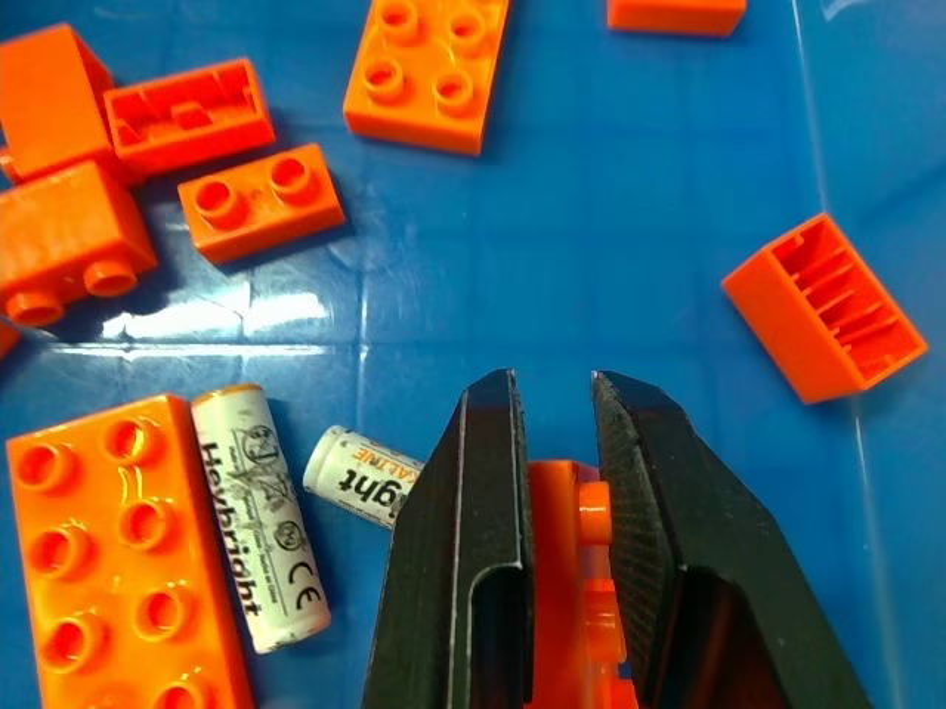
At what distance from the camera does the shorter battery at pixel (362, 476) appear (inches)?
I'd estimate 4.3 in.

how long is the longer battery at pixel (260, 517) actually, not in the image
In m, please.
Approximately 0.047 m.

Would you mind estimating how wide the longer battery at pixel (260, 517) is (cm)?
Something like 1.4 cm.

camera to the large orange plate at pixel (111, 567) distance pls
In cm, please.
I'd estimate 10.1 cm.

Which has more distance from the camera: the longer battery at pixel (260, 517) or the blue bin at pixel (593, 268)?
Looks like the blue bin.

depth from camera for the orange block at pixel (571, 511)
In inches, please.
Looks like 3.4 in.

